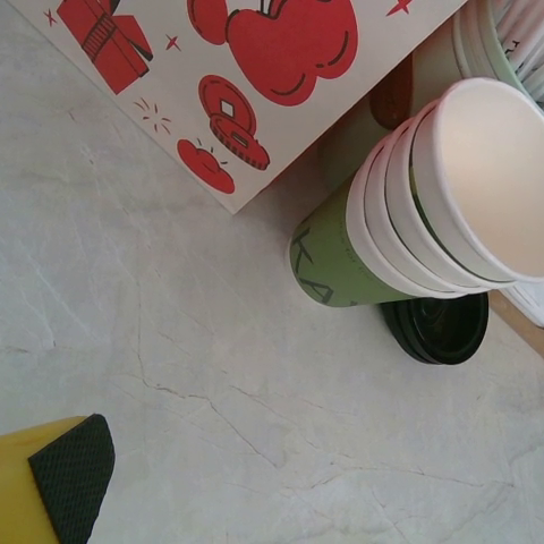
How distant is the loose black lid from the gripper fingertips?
Approximately 9.9 inches

